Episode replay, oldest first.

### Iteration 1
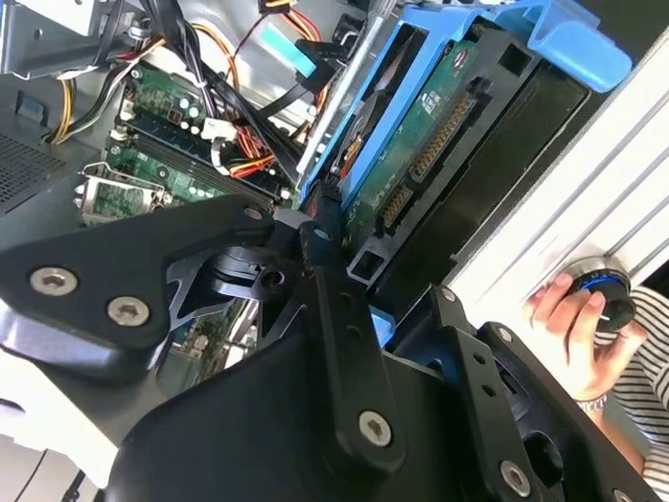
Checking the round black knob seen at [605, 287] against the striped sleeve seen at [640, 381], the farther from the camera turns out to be the striped sleeve.
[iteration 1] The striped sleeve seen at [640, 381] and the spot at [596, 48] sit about 0.80 m from each other.
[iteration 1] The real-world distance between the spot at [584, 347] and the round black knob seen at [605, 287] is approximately 0.06 m.

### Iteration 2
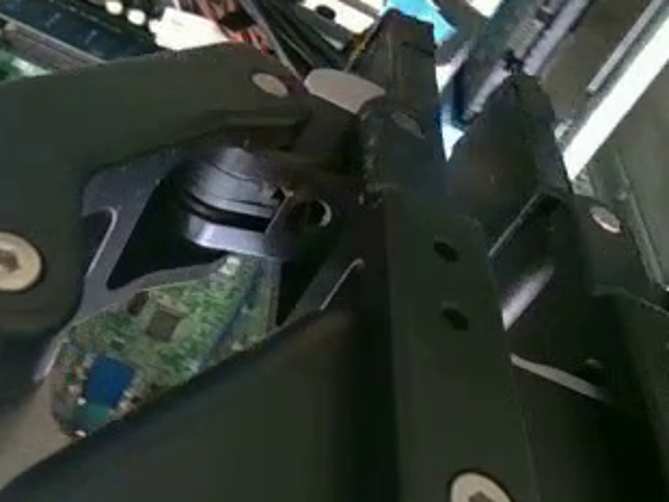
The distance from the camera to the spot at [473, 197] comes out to 0.14 m.
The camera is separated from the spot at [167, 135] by 0.09 m.
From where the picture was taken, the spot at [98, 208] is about 0.09 m away.

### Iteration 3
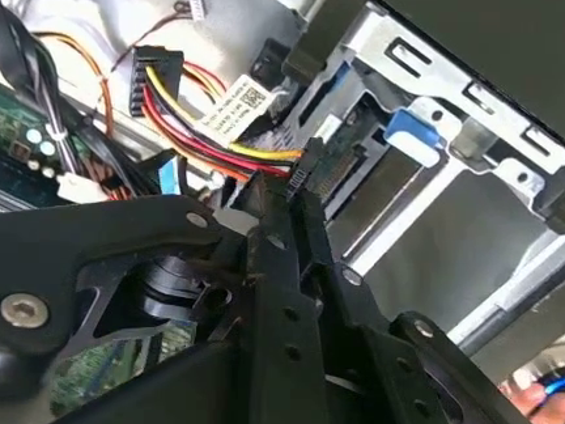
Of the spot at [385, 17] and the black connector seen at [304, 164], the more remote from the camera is the black connector seen at [304, 164].

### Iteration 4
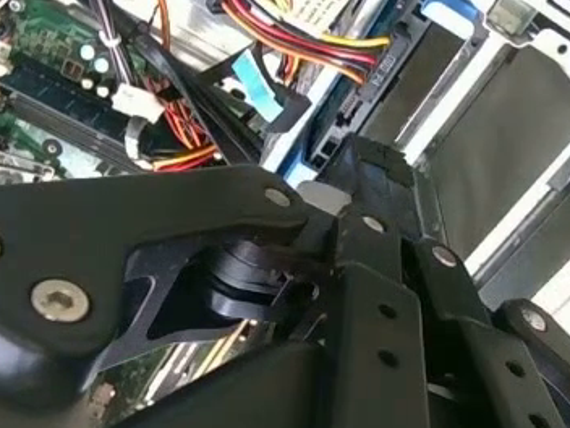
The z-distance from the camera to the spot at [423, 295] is 0.11 m.
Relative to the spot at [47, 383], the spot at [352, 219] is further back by 0.06 m.
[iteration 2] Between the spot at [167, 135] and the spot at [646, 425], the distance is 0.06 m.
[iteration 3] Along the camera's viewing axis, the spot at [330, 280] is 0.12 m out.
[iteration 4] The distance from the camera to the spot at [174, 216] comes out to 0.10 m.
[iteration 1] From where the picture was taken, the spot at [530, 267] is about 0.44 m away.
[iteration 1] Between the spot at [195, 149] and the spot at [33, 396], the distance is 0.30 m.
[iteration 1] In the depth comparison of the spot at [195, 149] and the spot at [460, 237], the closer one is the spot at [460, 237].
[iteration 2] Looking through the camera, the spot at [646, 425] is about 0.08 m away.
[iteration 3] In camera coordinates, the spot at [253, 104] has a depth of 0.16 m.
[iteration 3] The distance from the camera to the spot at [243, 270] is 0.11 m.
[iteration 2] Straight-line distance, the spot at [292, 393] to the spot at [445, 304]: 0.02 m.
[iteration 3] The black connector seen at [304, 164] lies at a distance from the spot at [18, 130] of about 0.22 m.
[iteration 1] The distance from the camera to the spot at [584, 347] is 0.40 m.
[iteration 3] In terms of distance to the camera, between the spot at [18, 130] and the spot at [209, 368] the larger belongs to the spot at [18, 130].
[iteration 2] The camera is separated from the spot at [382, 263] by 0.09 m.
